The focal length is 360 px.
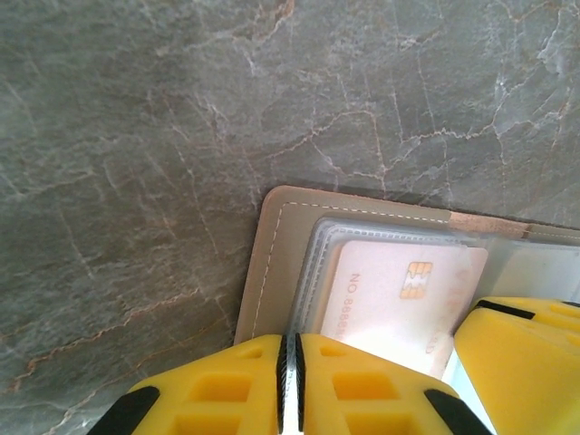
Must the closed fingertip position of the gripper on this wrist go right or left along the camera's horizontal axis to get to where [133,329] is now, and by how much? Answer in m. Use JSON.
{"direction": "left", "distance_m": 0.035}

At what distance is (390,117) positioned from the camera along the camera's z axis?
88 mm

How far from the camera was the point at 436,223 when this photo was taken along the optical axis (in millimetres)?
107

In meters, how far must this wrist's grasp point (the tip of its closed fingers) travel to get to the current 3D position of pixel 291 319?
0.008

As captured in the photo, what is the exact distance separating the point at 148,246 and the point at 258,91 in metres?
0.039

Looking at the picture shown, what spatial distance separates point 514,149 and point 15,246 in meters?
0.133

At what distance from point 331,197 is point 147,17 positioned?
0.053 meters

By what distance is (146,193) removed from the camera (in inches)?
2.77

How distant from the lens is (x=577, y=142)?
12.5cm

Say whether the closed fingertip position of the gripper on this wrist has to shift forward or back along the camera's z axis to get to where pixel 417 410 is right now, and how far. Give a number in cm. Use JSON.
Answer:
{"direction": "back", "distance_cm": 3.7}

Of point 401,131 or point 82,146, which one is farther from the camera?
point 401,131

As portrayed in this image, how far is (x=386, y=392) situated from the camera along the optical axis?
0.068m

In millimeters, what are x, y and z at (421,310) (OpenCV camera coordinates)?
(42, 28, 110)

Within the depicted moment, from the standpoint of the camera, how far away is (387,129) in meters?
0.089

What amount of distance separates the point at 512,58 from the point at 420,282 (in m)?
0.068

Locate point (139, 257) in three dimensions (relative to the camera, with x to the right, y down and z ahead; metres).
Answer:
(-0.031, 0.008, 0.075)

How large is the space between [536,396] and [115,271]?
0.103 m

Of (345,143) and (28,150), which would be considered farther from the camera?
(345,143)

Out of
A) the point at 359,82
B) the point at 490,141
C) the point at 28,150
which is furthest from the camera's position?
the point at 490,141

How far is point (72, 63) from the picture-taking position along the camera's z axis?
2.29 inches

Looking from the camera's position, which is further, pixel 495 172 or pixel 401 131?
pixel 495 172

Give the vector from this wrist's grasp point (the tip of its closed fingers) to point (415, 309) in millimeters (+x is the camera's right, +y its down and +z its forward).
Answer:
(38, -7, 15)

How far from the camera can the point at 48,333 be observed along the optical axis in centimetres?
7.2

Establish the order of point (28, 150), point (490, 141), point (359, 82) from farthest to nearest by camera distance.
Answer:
point (490, 141)
point (359, 82)
point (28, 150)

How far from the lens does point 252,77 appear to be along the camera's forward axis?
0.232 feet

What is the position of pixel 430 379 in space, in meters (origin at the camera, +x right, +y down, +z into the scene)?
(0.027, 0.030, 0.066)

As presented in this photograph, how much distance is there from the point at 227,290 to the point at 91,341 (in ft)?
0.101
